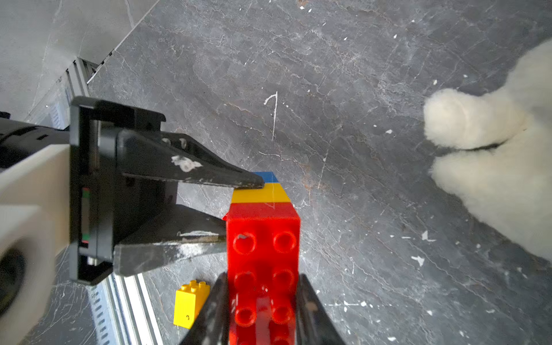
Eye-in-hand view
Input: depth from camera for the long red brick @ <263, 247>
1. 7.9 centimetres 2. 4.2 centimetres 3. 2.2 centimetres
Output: 1.
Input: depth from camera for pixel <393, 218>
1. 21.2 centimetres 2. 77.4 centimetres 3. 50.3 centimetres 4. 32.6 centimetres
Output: 1.
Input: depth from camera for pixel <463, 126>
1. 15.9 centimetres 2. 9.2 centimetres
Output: 1.
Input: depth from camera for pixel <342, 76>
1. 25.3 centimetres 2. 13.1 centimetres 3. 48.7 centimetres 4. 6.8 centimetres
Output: 1.
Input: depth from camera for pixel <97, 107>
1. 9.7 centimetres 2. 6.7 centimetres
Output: 1.
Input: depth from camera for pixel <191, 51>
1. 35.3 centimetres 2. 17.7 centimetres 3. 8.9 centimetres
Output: 1.
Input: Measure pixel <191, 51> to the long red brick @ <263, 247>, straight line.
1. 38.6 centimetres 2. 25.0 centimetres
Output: 1.
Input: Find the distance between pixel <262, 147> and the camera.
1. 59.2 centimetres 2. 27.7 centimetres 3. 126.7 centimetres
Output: 2.
